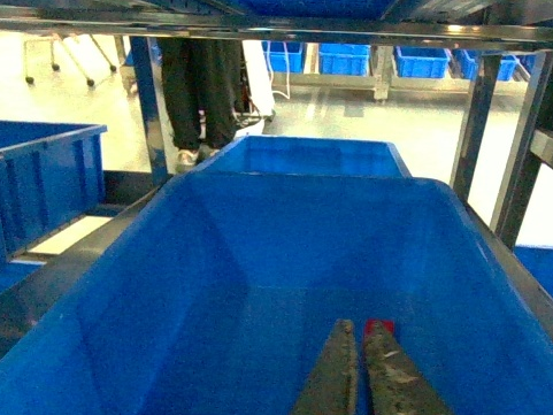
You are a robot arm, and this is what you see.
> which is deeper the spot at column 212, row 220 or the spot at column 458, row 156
spot at column 458, row 156
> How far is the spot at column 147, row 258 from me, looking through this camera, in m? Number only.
0.44
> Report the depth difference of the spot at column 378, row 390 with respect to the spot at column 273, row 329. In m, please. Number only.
-0.47
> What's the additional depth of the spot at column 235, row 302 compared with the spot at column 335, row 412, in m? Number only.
0.52
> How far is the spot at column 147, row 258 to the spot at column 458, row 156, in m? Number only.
0.75
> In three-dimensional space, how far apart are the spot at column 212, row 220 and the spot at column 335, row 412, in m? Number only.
0.54
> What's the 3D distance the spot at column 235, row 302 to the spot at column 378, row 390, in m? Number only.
0.53
